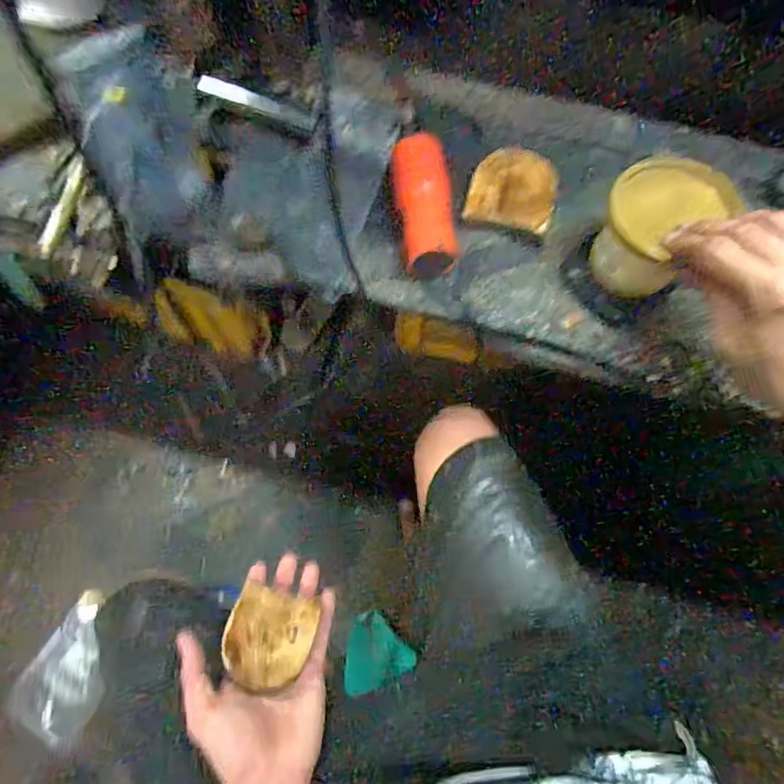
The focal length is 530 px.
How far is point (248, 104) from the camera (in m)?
0.516
